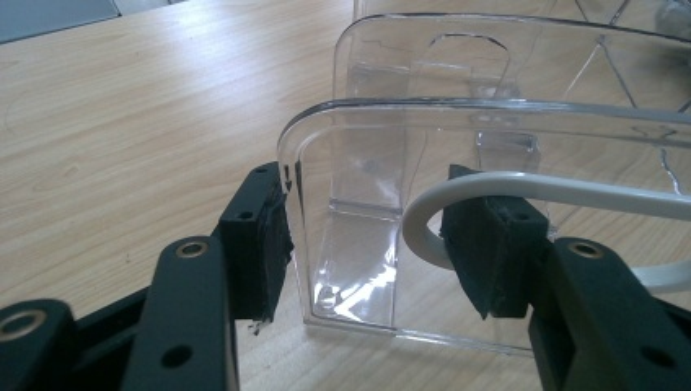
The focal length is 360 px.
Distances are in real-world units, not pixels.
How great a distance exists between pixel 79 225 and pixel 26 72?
0.19m

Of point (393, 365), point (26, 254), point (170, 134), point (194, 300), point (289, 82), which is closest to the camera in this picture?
point (194, 300)

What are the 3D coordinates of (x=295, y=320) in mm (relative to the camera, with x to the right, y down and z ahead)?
(-26, 66, 186)

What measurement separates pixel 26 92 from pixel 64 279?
0.19 meters

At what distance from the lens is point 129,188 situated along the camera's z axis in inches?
9.18

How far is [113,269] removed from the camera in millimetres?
199

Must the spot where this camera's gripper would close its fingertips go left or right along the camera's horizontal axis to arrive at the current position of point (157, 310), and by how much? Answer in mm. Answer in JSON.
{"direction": "left", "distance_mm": 42}

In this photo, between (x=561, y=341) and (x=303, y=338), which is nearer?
(x=561, y=341)

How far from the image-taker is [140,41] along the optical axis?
0.34m

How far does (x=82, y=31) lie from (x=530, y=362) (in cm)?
46.1

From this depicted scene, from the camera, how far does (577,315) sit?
0.199ft

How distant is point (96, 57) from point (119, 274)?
23.3cm

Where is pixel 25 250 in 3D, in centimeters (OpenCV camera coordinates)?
(-18.7, 3.2, 20.5)

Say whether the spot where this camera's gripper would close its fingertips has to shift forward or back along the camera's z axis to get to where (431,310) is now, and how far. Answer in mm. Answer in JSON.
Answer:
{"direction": "forward", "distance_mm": 79}

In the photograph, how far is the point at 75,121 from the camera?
0.27 m

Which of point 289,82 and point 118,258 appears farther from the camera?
point 289,82

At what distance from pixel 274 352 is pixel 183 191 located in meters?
0.12

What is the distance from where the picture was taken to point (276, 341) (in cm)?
17.9

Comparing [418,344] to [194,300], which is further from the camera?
[418,344]

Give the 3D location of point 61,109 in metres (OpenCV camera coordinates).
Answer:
(-0.225, -0.068, 0.277)

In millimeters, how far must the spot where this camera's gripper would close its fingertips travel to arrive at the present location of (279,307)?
107

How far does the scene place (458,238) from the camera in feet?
0.33

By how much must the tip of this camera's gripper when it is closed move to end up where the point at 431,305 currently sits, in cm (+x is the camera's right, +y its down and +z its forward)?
(3.7, 5.8, 8.0)

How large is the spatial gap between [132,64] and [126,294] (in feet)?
0.73

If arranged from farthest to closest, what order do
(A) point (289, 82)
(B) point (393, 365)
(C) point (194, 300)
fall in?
(A) point (289, 82) > (B) point (393, 365) > (C) point (194, 300)

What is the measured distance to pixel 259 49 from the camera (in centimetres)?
33.5

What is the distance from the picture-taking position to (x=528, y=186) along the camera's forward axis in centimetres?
8.6
